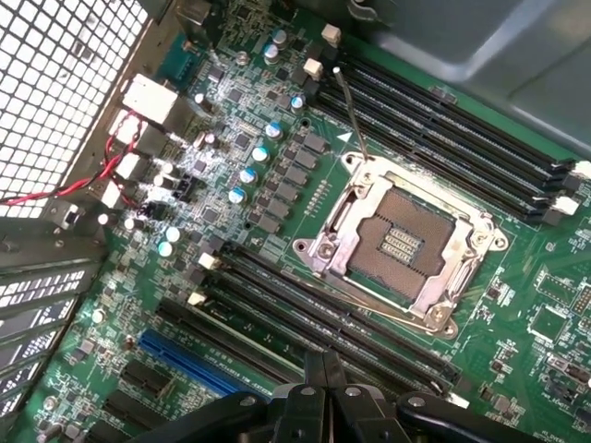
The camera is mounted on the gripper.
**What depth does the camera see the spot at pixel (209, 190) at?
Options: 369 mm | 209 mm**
209 mm

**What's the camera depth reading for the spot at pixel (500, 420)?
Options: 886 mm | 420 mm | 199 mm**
199 mm

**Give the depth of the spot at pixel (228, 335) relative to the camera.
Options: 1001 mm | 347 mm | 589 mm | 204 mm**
204 mm

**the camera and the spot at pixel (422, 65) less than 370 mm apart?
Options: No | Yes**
Yes

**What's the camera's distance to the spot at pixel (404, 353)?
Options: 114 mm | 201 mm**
201 mm

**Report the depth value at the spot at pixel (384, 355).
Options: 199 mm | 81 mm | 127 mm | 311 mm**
199 mm

